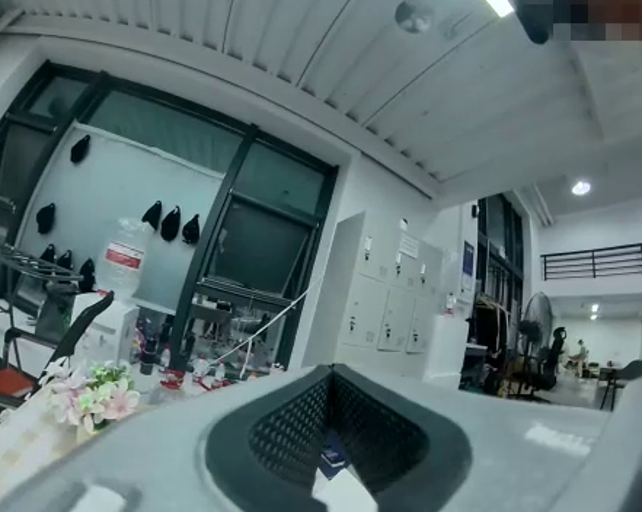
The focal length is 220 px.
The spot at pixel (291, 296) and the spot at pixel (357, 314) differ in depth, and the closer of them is the spot at pixel (357, 314).
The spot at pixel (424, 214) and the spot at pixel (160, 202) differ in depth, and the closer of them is the spot at pixel (160, 202).
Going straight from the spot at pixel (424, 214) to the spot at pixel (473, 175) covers 0.73 meters.
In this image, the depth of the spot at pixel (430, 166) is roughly 2.29 meters.
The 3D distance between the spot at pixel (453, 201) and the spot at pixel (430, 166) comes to 0.51 meters.
